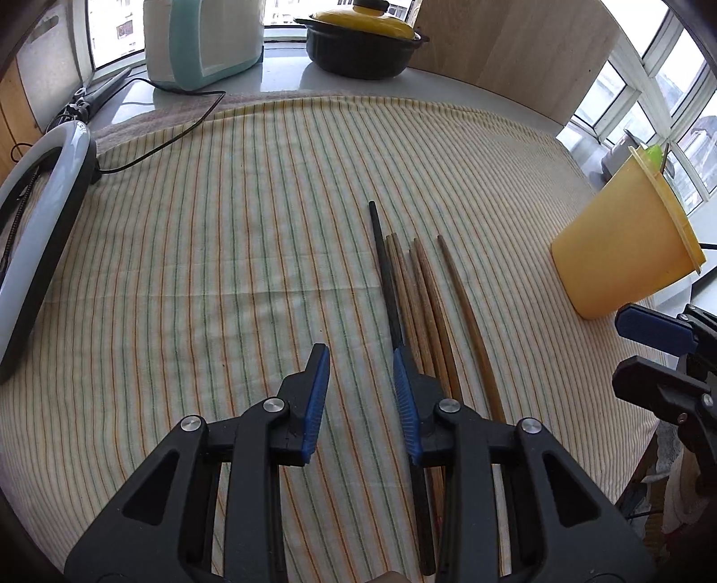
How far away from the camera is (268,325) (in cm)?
13.6

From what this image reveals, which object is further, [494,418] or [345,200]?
[345,200]

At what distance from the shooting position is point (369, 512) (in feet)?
0.34

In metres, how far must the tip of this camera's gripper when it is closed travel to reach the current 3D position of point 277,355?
0.04

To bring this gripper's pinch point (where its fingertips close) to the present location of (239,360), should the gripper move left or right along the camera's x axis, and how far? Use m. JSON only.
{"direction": "left", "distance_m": 0.059}

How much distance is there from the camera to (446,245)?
185mm

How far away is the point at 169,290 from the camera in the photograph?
0.13 m

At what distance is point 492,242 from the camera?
20.3 centimetres

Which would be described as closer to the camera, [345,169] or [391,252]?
[391,252]

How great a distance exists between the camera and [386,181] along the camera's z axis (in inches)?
8.00

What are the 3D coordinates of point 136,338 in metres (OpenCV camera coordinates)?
(-0.121, 0.030, 0.112)

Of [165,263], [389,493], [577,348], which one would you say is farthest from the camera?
[577,348]

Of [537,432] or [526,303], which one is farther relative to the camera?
[526,303]

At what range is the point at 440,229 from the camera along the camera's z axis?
0.636 feet

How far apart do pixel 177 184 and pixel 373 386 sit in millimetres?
188

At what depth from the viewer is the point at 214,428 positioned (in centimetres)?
6.8

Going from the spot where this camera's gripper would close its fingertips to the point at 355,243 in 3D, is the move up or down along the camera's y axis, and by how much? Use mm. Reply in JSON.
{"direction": "up", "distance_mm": 60}

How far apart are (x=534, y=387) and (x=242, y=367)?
18.5cm

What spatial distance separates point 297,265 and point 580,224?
0.23m

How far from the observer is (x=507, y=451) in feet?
0.20

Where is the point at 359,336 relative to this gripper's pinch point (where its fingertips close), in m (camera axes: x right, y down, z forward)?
(0.000, -0.007, 0.015)

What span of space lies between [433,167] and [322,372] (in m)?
0.20

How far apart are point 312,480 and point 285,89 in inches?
13.84

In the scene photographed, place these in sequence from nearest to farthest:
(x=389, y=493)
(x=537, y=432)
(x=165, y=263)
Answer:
1. (x=537, y=432)
2. (x=389, y=493)
3. (x=165, y=263)

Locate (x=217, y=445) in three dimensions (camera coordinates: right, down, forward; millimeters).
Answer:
(-41, 47, 62)

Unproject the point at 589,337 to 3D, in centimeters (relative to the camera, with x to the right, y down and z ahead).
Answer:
(21.8, 5.1, 18.9)

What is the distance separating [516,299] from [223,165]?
0.24 meters
